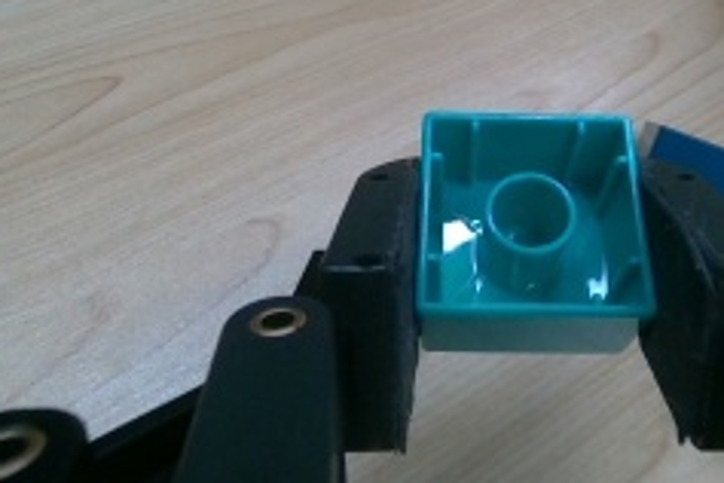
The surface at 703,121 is 0 mm above the table.
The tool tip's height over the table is 52 mm.
